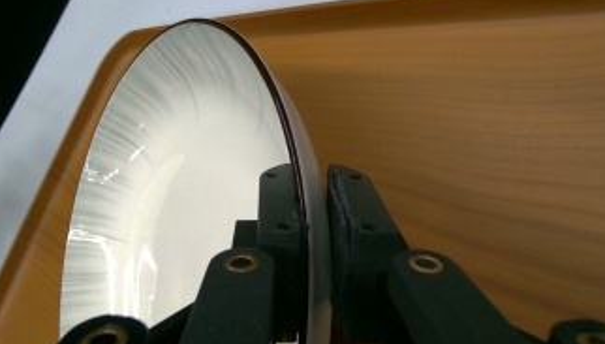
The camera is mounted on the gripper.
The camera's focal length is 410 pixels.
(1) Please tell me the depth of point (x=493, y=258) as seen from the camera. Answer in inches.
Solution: 4.9 in
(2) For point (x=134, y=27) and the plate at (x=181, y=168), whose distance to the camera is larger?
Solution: point (x=134, y=27)
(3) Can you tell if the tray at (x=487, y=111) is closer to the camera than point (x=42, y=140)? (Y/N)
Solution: Y
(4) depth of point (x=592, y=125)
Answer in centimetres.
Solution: 12.4 cm
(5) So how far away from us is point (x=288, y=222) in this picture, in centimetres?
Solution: 8.0 cm
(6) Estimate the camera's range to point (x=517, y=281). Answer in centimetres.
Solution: 11.9 cm
